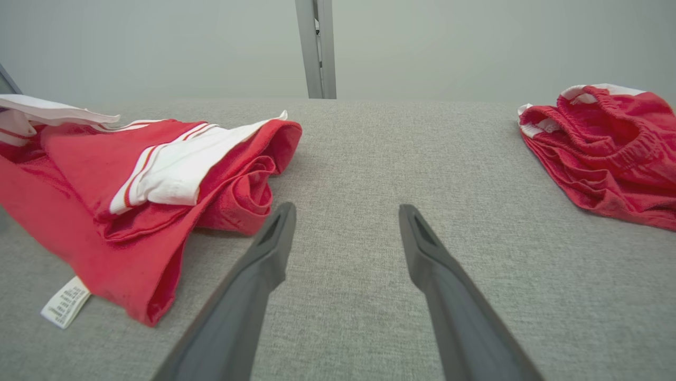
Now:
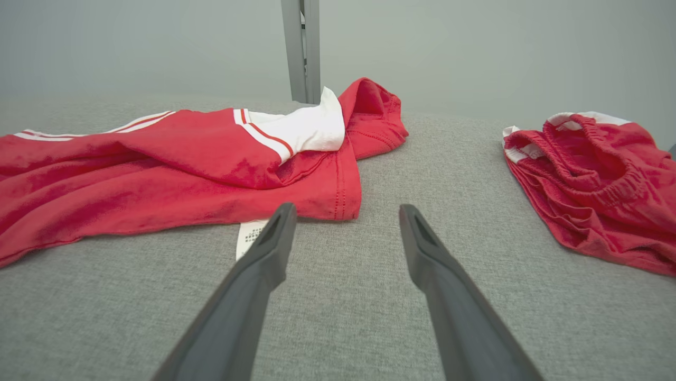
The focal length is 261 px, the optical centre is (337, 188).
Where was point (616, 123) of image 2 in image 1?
[630, 93]
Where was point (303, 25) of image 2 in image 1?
[317, 31]
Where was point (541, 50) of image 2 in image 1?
[554, 33]
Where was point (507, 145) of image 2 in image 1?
[522, 121]
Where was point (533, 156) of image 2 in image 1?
[549, 130]
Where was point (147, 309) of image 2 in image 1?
[200, 271]
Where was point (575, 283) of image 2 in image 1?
[594, 241]
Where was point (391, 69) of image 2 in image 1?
[404, 63]
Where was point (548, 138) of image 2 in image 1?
[563, 112]
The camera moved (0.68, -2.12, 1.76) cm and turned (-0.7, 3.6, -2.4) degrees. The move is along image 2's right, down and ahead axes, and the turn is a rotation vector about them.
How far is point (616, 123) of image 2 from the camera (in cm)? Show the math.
Same point in image 1: (630, 93)
Lens distortion: too large to triangulate
Depth by eye ~ 23.9 cm
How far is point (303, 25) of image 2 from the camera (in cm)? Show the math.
Same point in image 1: (317, 31)
Lens distortion: small
Without the rotation = (317, 31) rotated by (0.7, -3.6, 2.4) degrees = (307, 25)
Shift in x = 307 - 303 = 4 px, too small to triangulate
Depth by eye ~ 56.5 cm
